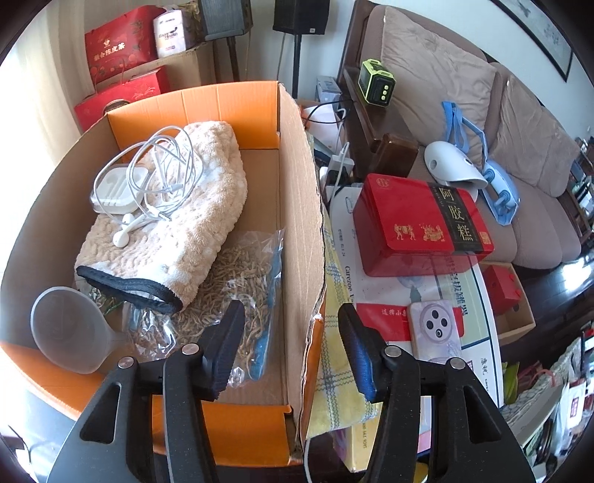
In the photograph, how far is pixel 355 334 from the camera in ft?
0.288

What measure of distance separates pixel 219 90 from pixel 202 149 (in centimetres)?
9.0

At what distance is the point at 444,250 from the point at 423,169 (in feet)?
1.512

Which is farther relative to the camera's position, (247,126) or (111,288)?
(247,126)

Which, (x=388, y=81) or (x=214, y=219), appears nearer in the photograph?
(x=214, y=219)

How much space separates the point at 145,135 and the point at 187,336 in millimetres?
251

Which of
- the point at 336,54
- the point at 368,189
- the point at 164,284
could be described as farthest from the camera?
the point at 336,54

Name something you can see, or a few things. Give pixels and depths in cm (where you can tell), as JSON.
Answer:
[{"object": "red tin", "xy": [419, 223], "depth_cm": 24.2}, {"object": "orange cardboard box", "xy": [297, 193]}, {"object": "phone", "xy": [434, 331], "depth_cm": 23.3}, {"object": "sofa", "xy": [520, 149]}, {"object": "grey funnel", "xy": [66, 331]}, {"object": "beige fleece cloth", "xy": [186, 230], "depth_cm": 14.6}]

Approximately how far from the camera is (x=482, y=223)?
0.254m

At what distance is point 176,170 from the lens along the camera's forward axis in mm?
176

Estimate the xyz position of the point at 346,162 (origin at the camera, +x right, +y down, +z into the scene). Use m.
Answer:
(0.118, -0.179, 0.457)

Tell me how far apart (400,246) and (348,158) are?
313mm

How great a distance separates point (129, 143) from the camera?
22.9 cm

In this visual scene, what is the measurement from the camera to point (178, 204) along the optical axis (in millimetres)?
166

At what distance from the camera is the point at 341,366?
5.88 inches

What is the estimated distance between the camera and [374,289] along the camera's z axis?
27.3 centimetres

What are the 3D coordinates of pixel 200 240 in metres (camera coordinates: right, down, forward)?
(-0.061, -0.004, 0.145)

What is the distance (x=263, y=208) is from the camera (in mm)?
220
